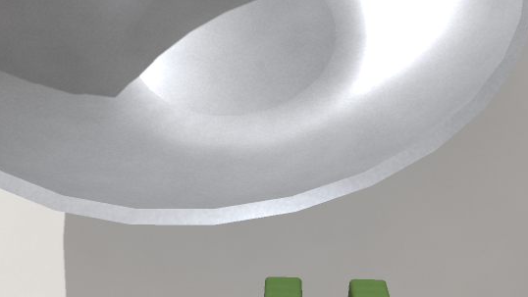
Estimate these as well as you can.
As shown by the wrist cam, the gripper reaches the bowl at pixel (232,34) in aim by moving up.
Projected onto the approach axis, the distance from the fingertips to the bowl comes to 0.079 meters.
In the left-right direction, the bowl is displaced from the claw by 0.028 meters to the left.
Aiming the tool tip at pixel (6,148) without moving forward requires 0.071 meters to the left and 0.029 meters up.
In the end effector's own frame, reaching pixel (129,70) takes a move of 0.061 meters to the left, 0.032 meters up and 0.067 meters forward.
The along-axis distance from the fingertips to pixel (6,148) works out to 0.013 meters.
